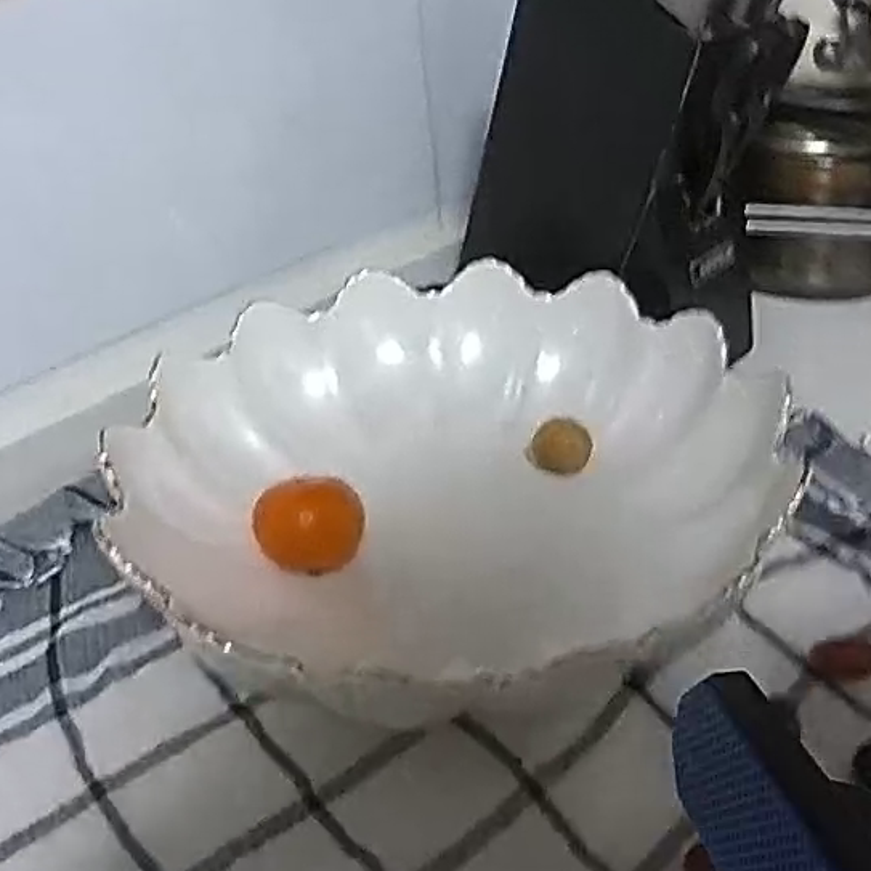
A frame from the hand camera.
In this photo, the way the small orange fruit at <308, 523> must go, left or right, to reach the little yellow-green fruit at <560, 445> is right.
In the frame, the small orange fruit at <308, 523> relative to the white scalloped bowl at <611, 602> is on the left.
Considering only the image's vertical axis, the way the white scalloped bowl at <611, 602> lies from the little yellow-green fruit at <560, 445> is down.
